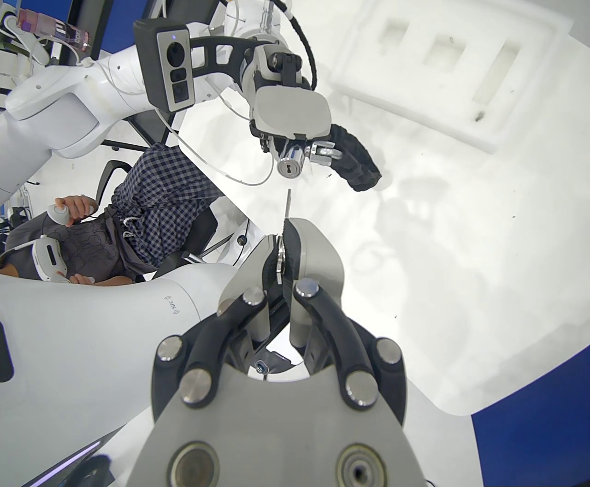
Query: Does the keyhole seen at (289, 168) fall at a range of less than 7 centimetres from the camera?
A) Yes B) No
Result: B
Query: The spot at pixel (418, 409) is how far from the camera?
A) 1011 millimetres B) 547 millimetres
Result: A
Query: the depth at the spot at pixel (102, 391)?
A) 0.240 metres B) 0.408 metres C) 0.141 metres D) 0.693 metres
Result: A
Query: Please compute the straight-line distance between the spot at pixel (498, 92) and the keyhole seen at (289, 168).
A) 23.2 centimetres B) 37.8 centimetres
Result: B
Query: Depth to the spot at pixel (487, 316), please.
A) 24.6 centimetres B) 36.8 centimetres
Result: B
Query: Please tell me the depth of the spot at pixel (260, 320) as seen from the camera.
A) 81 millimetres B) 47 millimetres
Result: A
